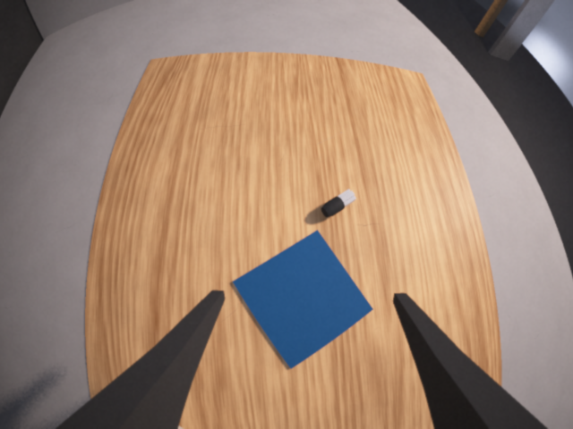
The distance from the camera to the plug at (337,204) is 23.5 cm.
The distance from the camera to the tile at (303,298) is 21.3 cm.
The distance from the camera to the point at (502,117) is 132.6 cm.
